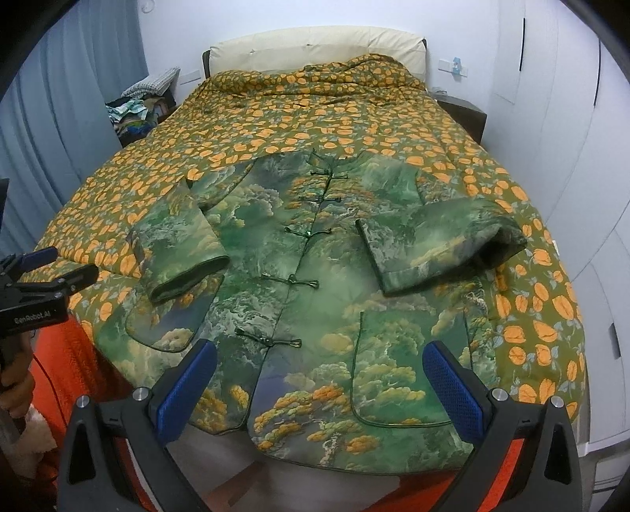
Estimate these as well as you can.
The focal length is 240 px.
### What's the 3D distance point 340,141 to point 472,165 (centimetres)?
Just about 38.5 centimeters.

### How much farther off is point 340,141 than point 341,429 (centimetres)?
That's about 43.4 centimeters.

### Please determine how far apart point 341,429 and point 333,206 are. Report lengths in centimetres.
About 35.7 centimeters, straight-line.

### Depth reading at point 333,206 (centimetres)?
43.1 centimeters from the camera.

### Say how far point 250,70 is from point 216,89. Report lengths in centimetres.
About 29.1 centimeters.

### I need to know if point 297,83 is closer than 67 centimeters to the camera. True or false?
False.

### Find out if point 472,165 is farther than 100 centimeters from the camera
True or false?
False.

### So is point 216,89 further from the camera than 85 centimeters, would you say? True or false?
True.

